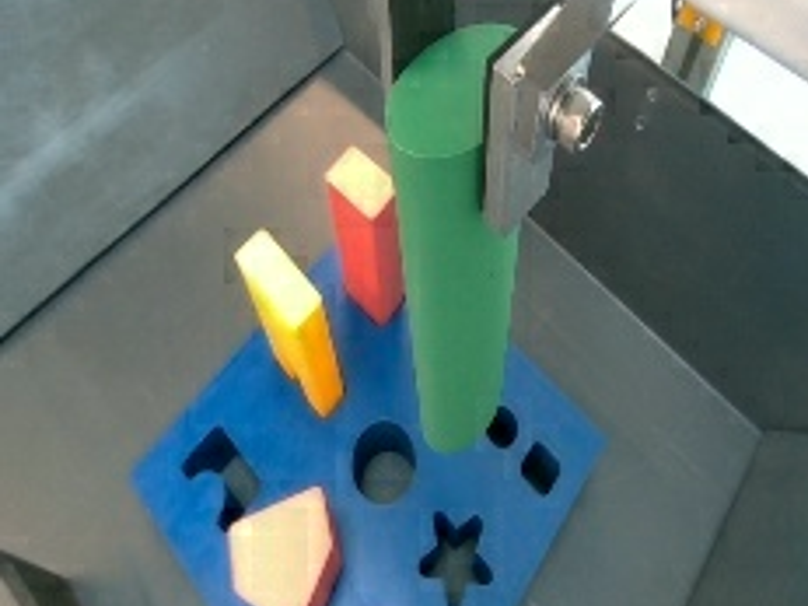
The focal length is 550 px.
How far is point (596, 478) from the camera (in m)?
0.415
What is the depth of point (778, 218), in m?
0.368
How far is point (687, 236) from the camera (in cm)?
41.7
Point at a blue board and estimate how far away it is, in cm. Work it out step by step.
Location: (515, 492)
Edge pixels: (185, 410), (522, 595)
Size in the image = sqrt((522 - 185)^2 + (595 - 410)^2) = 384 px
True size: about 24.4 cm
Distance from the camera = focal length * true size / size in the image = 550 * 24.4 / 384 = 34.9 cm
